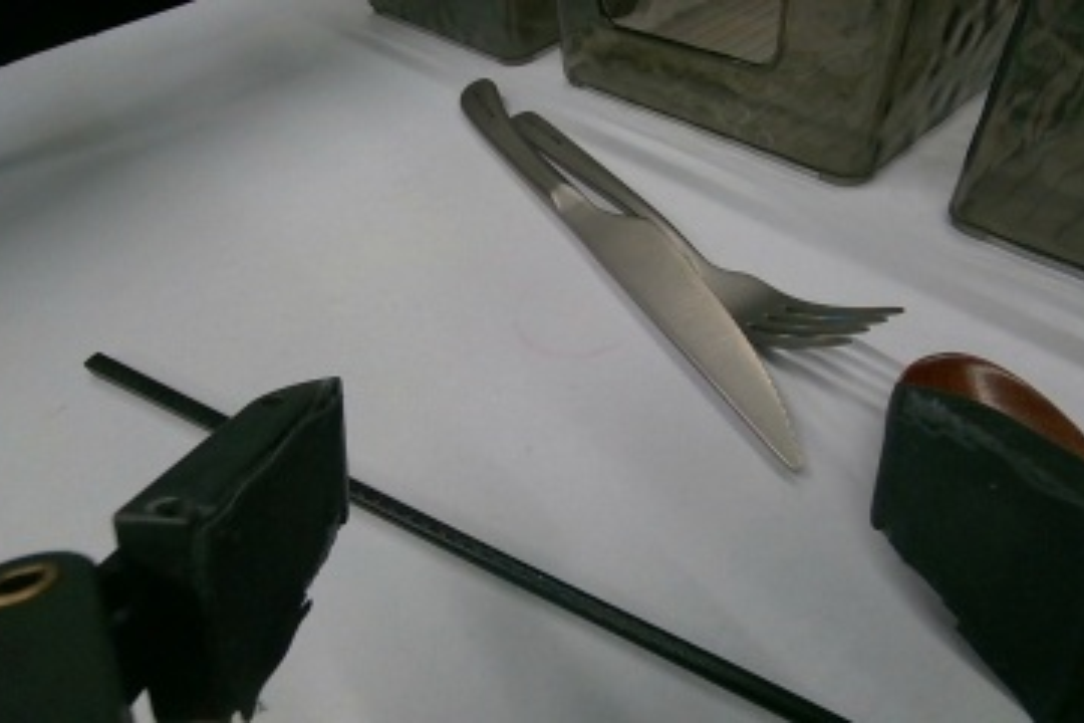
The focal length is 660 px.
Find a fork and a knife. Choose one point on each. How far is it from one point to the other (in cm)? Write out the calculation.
Fork: at (787, 323), depth ≈ 17.5 cm
Knife: at (630, 248), depth ≈ 20.4 cm
Gap in the image plane ≈ 4.5 cm
Depth gap = 20.4 - 17.5 = 2.9 cm
Distance = sqrt(gap in the image plane^2 + depth gap^2) = sqrt(4.5^2 + 2.9^2) = 5.4 cm
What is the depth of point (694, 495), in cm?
14.9
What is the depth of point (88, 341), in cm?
22.5
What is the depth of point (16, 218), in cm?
29.5
